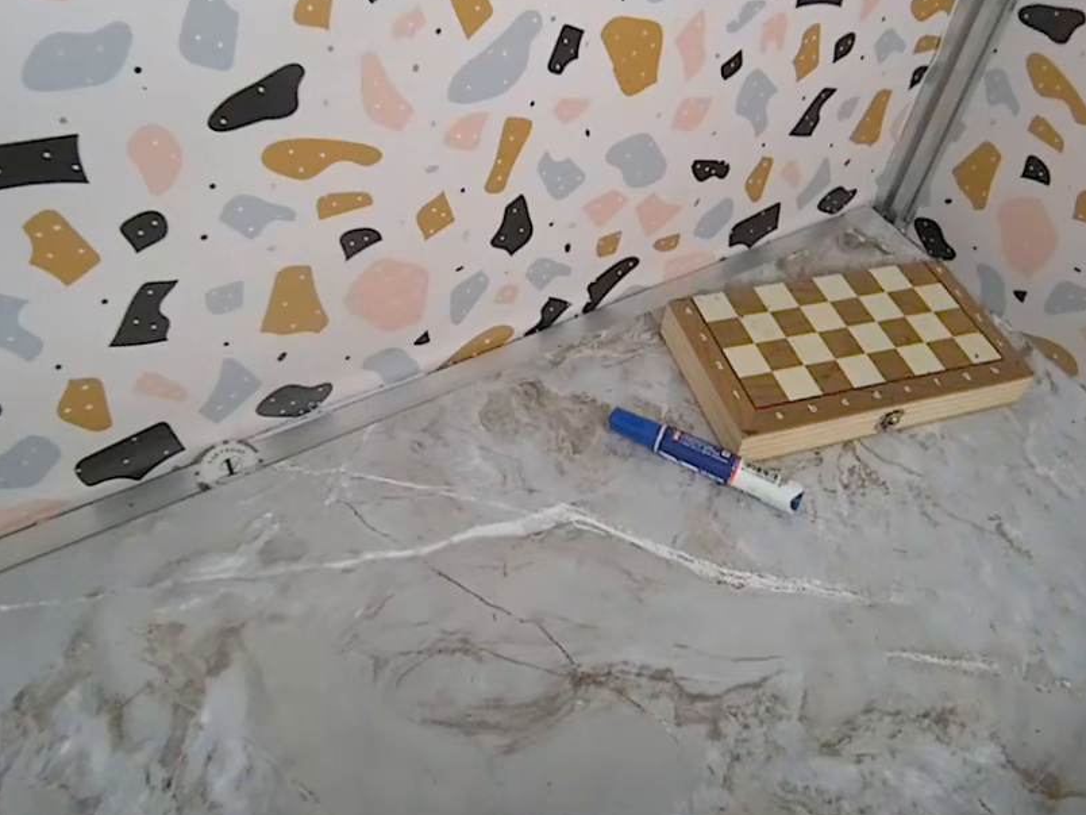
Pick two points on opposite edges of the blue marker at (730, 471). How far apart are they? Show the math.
Real size ≈ 12.9 cm
Edge pixels: (609, 413), (798, 503)
Size in the image = √((798 - 609)² + (503 - 413)²) = 209 px
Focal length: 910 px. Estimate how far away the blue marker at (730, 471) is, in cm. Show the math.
Distance from the camera = focal length · real size / size in the image = 910 · 12.9 / 209 = 56.2 cm
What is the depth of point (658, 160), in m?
0.639
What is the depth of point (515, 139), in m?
0.552
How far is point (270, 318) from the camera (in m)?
0.532
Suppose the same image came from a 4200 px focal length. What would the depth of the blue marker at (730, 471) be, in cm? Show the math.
Distance from the camera = focal length · real size / size in the image = 4200 · 12.9 / 209 = 259.2 cm
